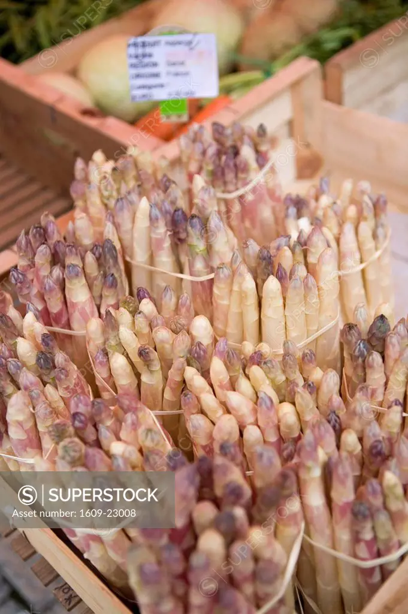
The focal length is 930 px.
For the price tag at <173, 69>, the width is 10.5 cm.
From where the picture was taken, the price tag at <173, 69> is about 110.3 cm away.
